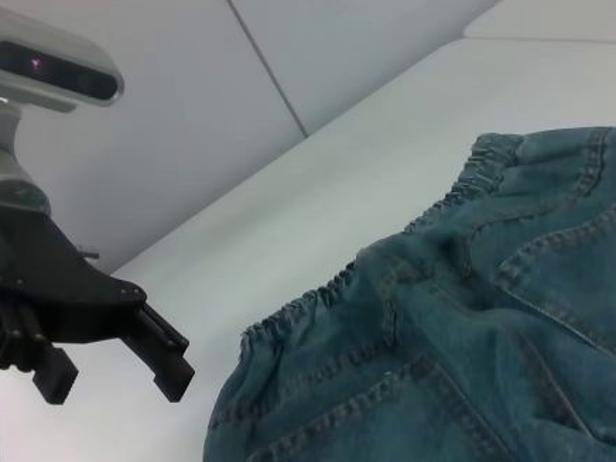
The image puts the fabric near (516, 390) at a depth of 382 millimeters.
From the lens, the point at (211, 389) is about 561 millimeters away.
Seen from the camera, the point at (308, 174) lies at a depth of 797 millimeters.
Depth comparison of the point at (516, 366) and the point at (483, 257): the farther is the point at (483, 257).
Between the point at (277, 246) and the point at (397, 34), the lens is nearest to the point at (277, 246).
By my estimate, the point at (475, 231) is 528 millimeters from the camera.
